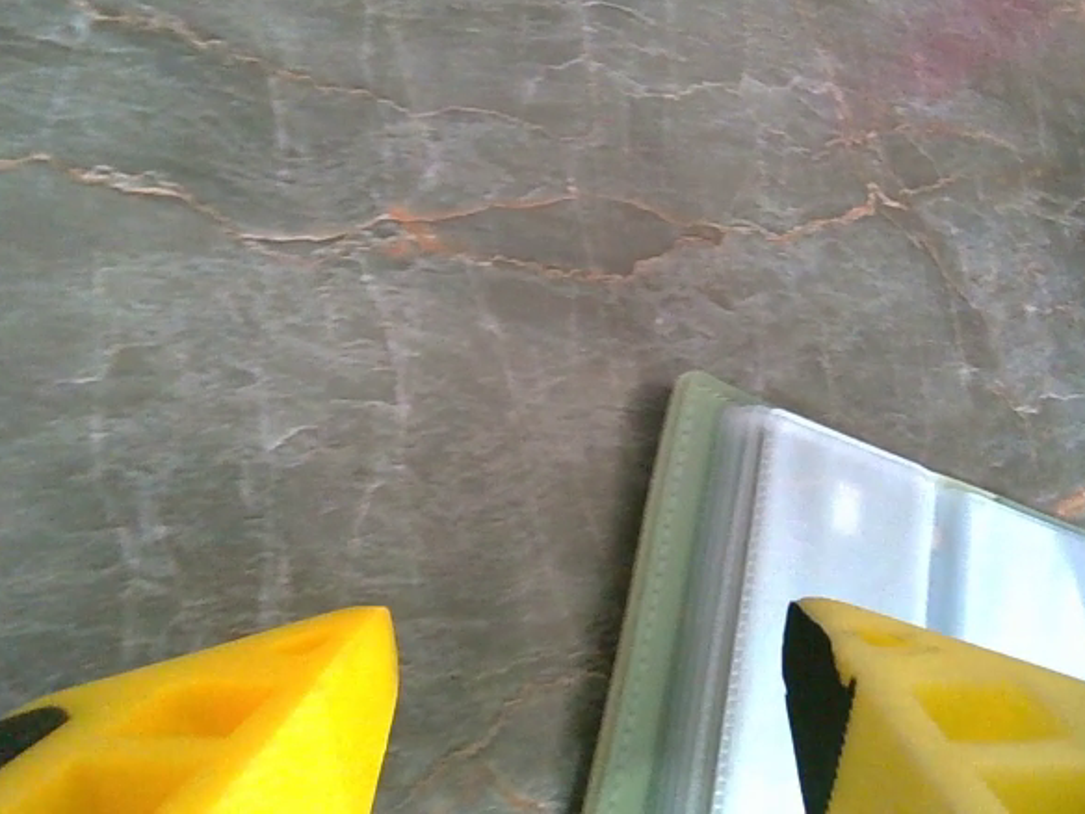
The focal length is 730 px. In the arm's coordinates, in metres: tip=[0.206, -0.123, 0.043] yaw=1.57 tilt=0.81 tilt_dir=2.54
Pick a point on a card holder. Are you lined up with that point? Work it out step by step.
Card holder: pixel (664, 554)
Going straight down, the gripper lands at: (482, 609)
Error right in the image: about 0.034 m
Error up in the image: about 0.008 m
Image right, in the arm's axes = (cos(yaw), sin(yaw)) = (cos(1.57), sin(1.57)) = (0.001, 1.000)
Image up, in the arm's axes = (-sin(yaw), cos(yaw)) = (-1.000, 0.001)
Move = error right * image right + error up * image up = 0.034 * (0.001, 1.000) + 0.008 * (-1.000, 0.001) = (-0.008, 0.034) m
Goal = tip + move = (0.206, -0.123) + (-0.008, 0.034) = (0.198, -0.089) m
Distance to move = sqrt((-0.008)^2 + 0.034^2) = 0.035 m
Lined up (within 0.02 m)? 0.035 >= 0.02, so no
